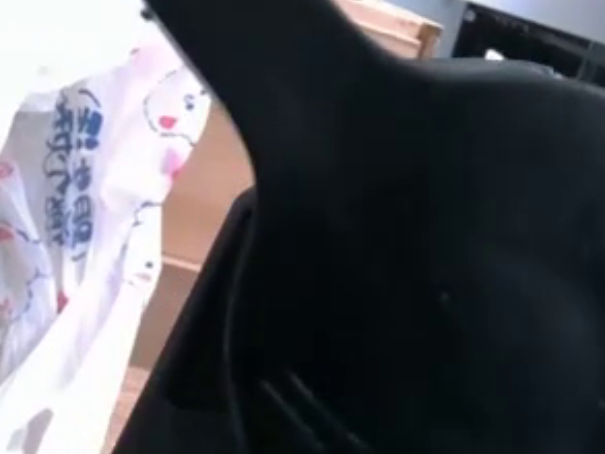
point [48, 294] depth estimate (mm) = 425
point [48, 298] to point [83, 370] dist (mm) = 87
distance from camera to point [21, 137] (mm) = 375
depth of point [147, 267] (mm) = 444
